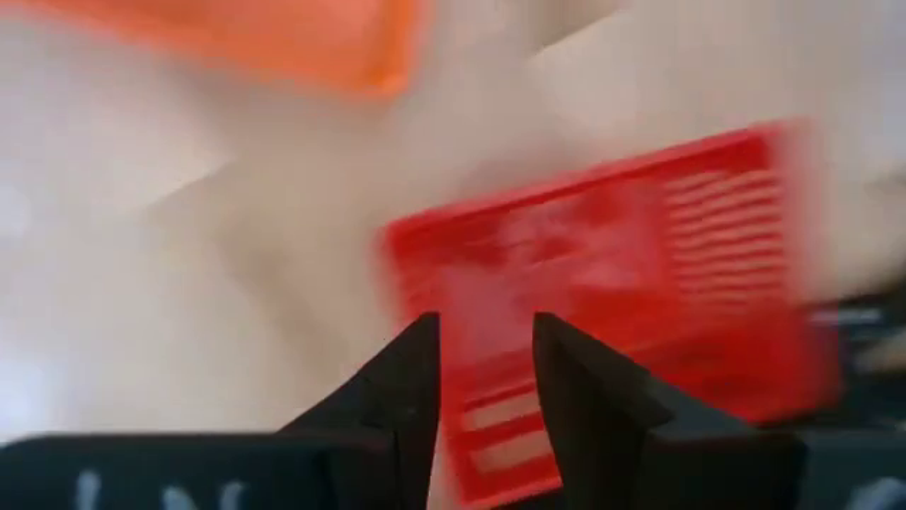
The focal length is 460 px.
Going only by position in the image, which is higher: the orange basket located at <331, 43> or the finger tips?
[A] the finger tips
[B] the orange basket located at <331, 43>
B
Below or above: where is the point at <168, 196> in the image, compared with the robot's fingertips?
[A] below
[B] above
B
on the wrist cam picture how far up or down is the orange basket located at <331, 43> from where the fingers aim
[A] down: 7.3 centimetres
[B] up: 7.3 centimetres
B
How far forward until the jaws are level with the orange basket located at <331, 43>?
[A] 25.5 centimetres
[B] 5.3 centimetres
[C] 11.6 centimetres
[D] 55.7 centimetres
C
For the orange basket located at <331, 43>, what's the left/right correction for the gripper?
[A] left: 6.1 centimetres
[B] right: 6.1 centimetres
A
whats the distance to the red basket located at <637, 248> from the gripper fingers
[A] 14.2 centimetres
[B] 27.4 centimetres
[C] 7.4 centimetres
A
